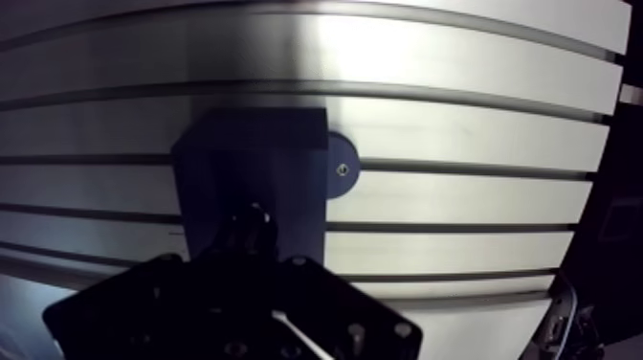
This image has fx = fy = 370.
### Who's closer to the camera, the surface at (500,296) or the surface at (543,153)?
The surface at (543,153), I think.

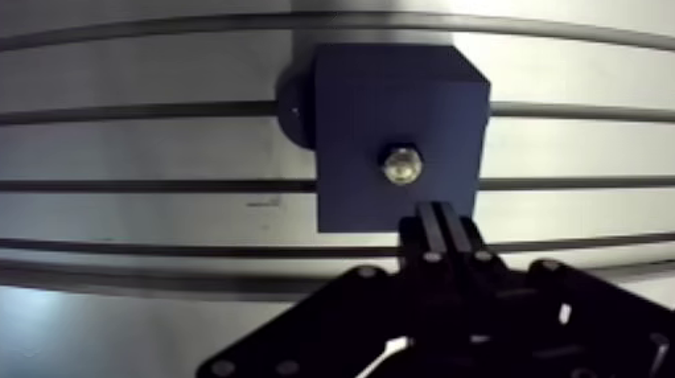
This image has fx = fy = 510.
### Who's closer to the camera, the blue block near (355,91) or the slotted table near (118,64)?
The blue block, I think.

